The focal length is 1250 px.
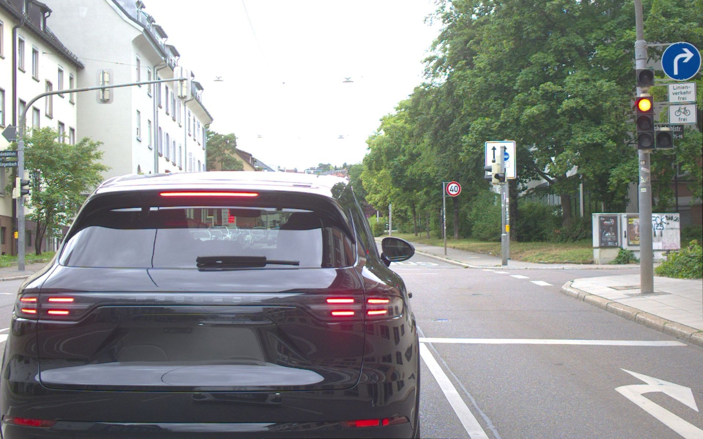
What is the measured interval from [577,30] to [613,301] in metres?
24.9

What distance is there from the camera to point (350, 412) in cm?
530

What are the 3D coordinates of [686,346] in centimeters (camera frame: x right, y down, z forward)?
(375, 146, 1394)

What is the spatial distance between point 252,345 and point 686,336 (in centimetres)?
1031

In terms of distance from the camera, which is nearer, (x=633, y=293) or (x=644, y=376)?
(x=644, y=376)

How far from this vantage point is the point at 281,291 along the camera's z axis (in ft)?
17.7

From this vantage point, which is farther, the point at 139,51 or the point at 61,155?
the point at 139,51

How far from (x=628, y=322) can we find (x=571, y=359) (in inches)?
183

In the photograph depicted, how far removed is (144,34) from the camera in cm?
6861

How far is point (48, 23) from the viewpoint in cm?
6311

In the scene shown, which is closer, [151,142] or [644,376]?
[644,376]

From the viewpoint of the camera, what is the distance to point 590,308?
18.9 meters

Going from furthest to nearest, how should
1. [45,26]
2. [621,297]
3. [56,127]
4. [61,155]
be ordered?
[56,127] > [45,26] > [61,155] > [621,297]

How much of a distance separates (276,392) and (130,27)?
214 feet

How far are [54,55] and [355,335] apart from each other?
57145mm

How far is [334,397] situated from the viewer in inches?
210

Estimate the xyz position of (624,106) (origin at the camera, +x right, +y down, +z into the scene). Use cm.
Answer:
(901, -353, 4099)

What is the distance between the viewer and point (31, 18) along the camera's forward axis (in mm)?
54733

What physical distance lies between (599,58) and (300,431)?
38442 millimetres

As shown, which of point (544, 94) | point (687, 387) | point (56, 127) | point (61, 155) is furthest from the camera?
point (56, 127)

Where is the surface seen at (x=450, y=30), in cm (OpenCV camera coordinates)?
(435, -787, 5374)

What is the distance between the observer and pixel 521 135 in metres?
43.5

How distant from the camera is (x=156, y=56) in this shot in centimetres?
7350
